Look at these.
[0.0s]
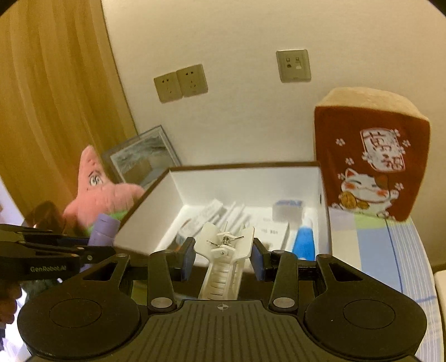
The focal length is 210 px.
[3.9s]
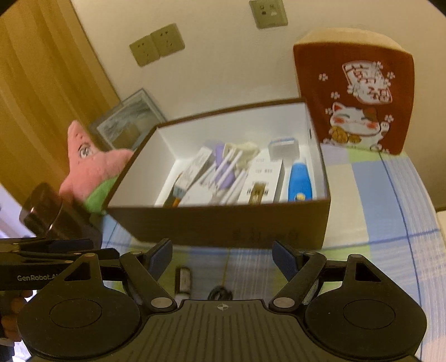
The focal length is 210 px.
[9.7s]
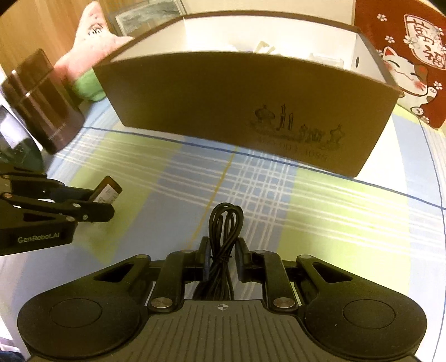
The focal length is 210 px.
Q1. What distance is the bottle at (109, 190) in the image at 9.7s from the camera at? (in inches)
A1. Around 7.2 inches

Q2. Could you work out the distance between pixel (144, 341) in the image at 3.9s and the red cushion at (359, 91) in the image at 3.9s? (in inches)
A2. Around 16.5 inches

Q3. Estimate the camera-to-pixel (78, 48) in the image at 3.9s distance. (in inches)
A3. Around 16.6 inches

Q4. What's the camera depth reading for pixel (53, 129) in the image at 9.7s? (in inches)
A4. Around 10.5 inches

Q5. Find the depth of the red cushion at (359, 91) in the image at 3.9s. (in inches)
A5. Around 11.0 inches

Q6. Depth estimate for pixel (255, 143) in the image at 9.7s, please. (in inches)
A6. Around 8.9 inches

